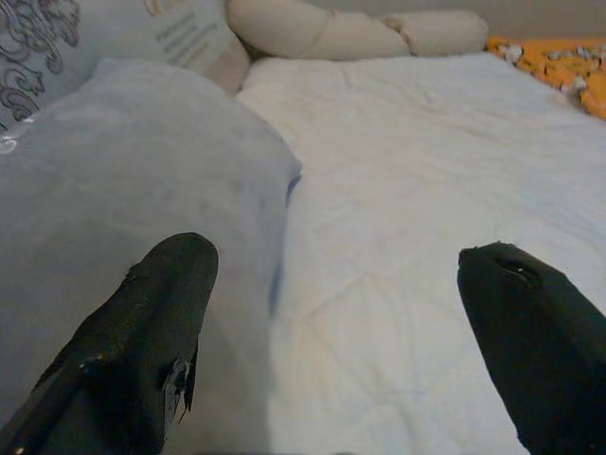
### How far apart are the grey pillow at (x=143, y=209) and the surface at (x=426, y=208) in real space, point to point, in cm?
35.9 cm

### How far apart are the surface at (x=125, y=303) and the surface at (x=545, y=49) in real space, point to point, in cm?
128.9 cm

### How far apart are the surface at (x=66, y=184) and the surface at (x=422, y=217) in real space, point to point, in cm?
37.3 cm

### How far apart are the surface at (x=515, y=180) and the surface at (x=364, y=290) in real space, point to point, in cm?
31.6 cm

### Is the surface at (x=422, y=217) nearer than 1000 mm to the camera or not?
yes

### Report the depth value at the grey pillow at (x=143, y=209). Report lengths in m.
0.224 m

